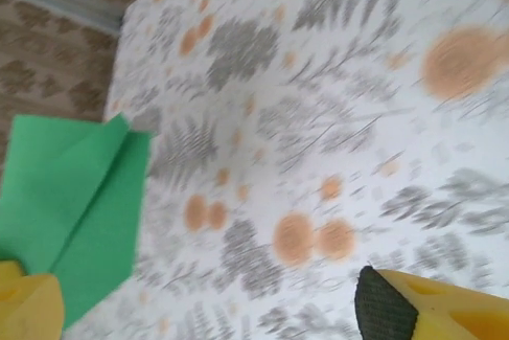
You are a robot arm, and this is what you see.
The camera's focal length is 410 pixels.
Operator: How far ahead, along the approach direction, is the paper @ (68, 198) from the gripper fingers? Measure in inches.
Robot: 5.9 inches
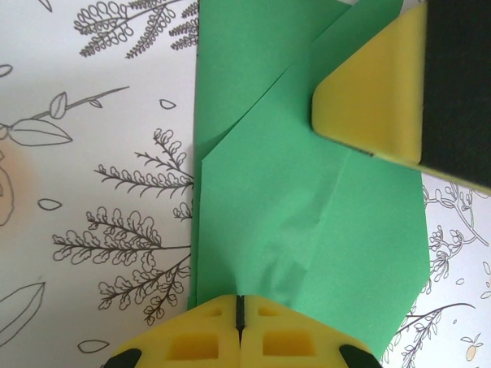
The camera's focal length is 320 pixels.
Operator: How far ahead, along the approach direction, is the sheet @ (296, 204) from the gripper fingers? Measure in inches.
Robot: 0.8 inches
